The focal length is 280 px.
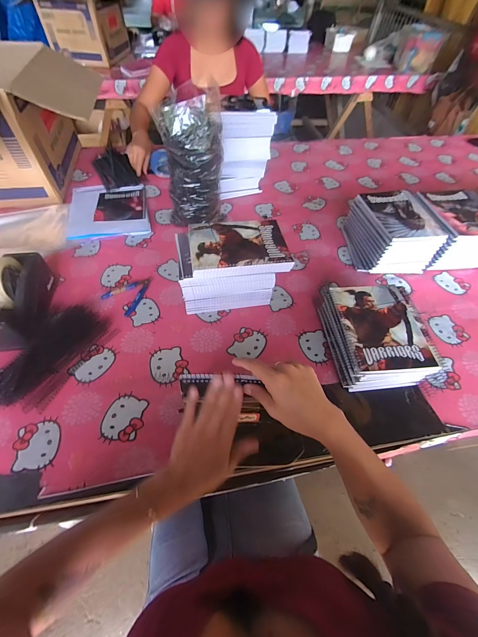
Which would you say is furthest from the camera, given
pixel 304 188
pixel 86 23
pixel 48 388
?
pixel 86 23

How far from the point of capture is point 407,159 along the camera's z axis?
120.0 cm

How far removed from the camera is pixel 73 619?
100.3cm

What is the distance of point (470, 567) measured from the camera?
3.964 ft

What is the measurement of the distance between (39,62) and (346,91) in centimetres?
195.9

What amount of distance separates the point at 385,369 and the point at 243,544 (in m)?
0.42

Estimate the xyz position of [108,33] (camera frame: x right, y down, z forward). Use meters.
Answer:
(-0.849, -1.859, 1.854)

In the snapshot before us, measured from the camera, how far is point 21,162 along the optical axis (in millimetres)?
791

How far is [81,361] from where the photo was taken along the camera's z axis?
0.58 meters

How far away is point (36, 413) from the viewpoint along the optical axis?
1.687ft

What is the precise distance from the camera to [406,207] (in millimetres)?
756

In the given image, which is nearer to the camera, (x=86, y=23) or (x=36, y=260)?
(x=36, y=260)

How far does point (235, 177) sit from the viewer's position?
3.152 feet

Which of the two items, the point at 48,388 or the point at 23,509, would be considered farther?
the point at 48,388

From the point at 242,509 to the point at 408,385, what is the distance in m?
0.43

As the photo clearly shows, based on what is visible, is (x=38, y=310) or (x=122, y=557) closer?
(x=38, y=310)

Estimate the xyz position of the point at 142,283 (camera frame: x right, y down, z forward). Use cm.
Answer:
(-24.3, -8.8, 71.0)

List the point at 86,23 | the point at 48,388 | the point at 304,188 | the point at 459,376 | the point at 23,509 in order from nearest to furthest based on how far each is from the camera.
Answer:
1. the point at 23,509
2. the point at 48,388
3. the point at 459,376
4. the point at 304,188
5. the point at 86,23

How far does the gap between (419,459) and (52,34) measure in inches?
127.25

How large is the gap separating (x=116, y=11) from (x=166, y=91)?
1.45m

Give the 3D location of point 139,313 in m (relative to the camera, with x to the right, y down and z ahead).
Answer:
(-0.232, -0.011, 0.658)

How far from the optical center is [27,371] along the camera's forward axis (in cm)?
53.8

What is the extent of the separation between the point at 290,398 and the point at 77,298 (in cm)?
57.0
